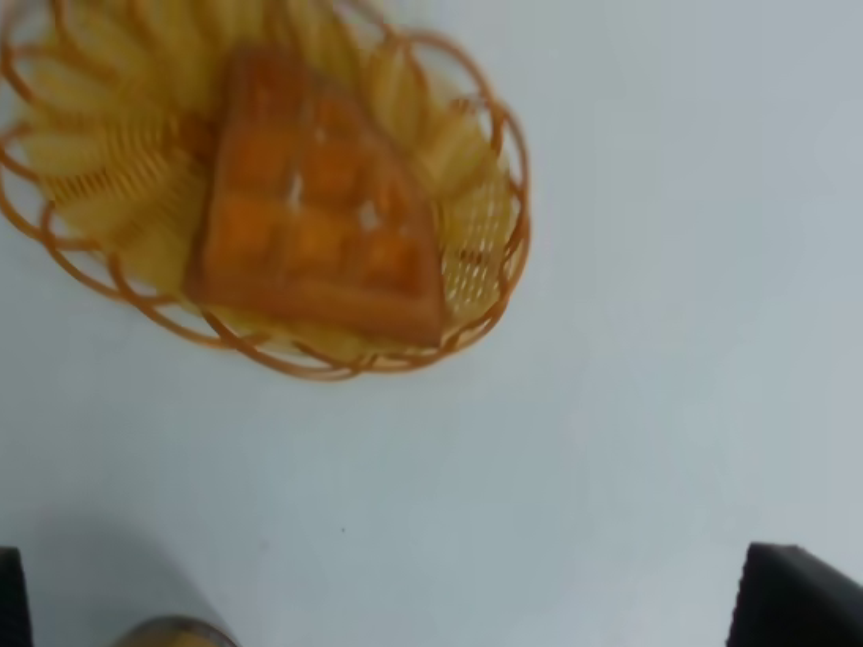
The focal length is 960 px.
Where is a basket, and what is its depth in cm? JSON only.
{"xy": [59, 149], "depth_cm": 34.3}
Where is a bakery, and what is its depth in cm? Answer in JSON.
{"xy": [311, 204], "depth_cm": 32.0}
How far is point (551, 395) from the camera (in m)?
0.351
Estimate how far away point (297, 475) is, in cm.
35.6
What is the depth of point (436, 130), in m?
0.341
